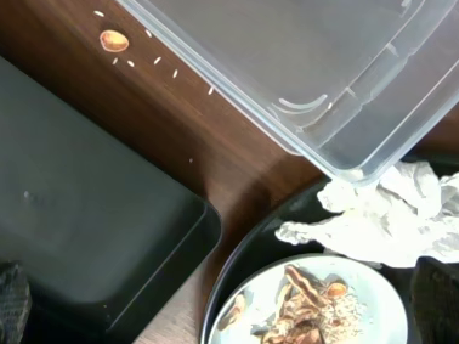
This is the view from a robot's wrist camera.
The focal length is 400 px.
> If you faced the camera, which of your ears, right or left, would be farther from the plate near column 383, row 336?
right
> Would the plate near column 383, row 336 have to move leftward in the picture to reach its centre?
yes
